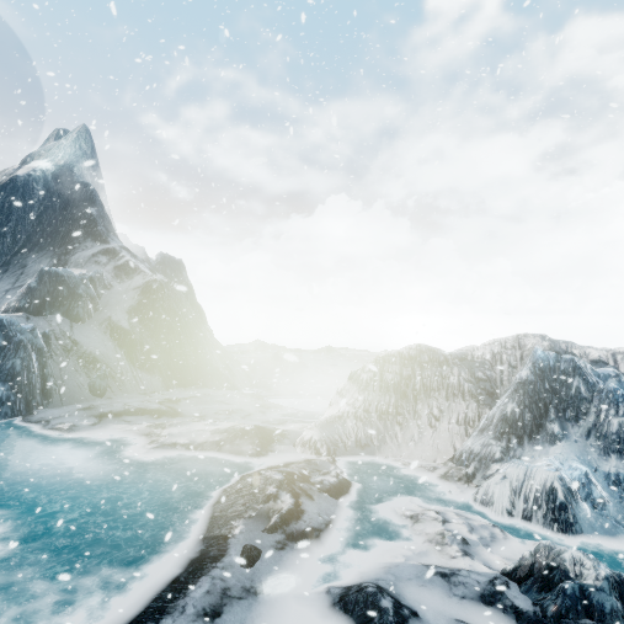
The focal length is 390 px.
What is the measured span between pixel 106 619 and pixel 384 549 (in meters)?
6.36

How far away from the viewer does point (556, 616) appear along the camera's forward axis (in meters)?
7.07

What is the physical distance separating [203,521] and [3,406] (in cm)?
1837

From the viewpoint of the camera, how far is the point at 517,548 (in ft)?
33.6

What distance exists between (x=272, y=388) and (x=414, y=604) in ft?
99.5

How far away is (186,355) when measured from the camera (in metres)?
36.1

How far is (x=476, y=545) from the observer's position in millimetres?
10043

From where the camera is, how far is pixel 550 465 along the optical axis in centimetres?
1281

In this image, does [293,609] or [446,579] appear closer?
[293,609]

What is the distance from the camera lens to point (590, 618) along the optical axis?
689 centimetres

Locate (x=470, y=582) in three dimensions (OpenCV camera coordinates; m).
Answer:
(3.40, 5.82, 8.30)

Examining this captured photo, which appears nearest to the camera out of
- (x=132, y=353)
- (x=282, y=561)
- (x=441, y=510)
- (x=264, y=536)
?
(x=282, y=561)

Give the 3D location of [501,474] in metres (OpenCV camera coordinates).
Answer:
(6.43, 5.56, 13.28)

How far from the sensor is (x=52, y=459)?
16.3 m

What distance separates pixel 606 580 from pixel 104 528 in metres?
11.8

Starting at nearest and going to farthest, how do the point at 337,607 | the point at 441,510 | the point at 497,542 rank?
1. the point at 337,607
2. the point at 497,542
3. the point at 441,510

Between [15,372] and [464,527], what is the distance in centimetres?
2593

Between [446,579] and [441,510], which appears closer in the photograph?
[446,579]

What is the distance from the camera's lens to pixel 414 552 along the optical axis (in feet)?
31.9

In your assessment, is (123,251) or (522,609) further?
(123,251)

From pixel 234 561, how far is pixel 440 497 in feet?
26.4

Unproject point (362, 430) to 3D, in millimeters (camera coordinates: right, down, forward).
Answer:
(2480, 5887, 19268)

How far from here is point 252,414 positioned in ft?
84.4
